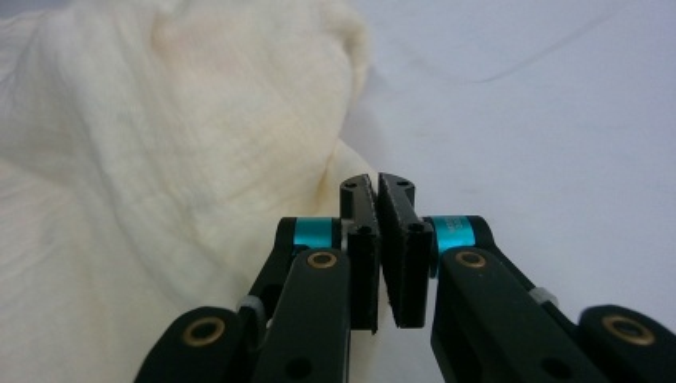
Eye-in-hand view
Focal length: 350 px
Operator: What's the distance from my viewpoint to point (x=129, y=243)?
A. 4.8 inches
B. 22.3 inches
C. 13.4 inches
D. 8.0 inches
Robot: A
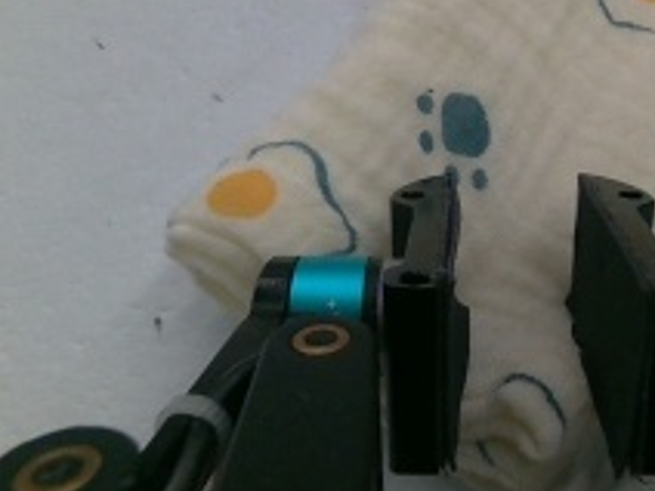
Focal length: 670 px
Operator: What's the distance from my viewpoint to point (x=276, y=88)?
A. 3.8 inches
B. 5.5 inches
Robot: B
